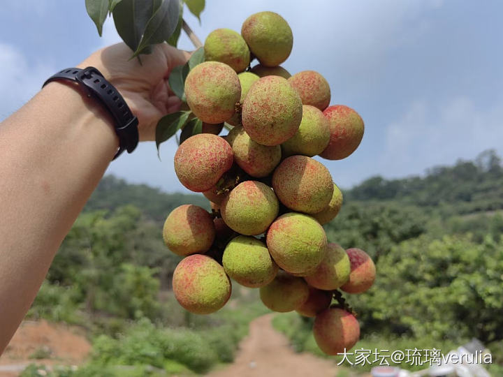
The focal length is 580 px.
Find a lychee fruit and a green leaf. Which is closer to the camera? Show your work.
Lychee fruit: pixel (271, 111), depth ≈ 28.6 cm
Green leaf: pixel (170, 126), depth ≈ 35.9 cm
Depths: 28.6 < 35.9
Closer to the camera: lychee fruit
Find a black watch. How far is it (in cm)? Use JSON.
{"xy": [107, 101], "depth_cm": 36.5}
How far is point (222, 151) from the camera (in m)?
0.30
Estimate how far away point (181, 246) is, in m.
0.32
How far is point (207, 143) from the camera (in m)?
0.30
